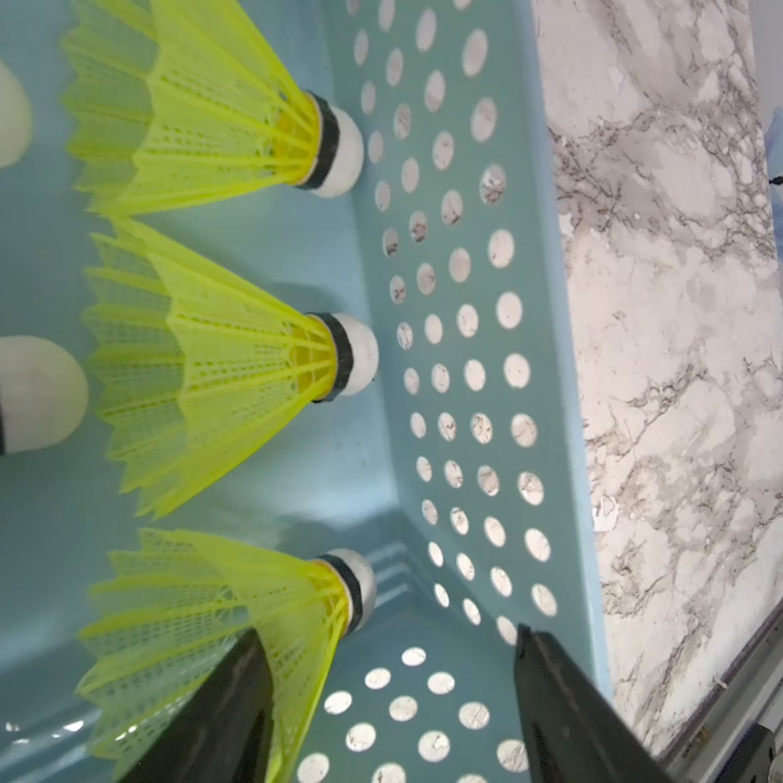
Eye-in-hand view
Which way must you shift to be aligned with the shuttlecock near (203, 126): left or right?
Left.
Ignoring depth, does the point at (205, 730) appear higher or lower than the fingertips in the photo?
Lower.
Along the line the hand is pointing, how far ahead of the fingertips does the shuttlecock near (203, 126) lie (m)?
0.073m.
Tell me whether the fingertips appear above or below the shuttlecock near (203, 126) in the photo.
Below.
